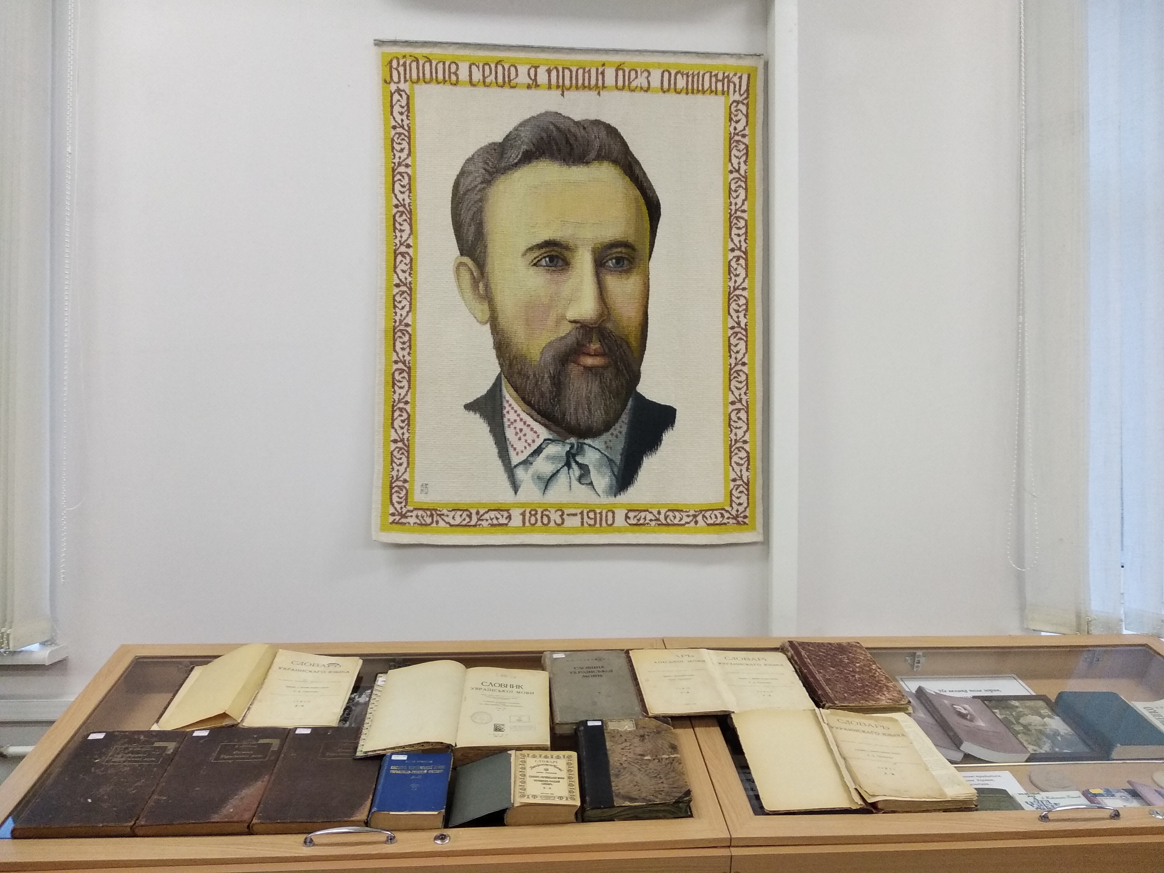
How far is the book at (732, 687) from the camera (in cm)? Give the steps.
Opposite edges: (638, 683), (802, 683)
Real size ≈ 34.5 cm
Size in the image = 802 - 638 = 164 px
Focal length ≈ 870 px
Distance from the camera = focal length × real size / size in the image = 870 × 34.5 / 164 = 183.0 cm
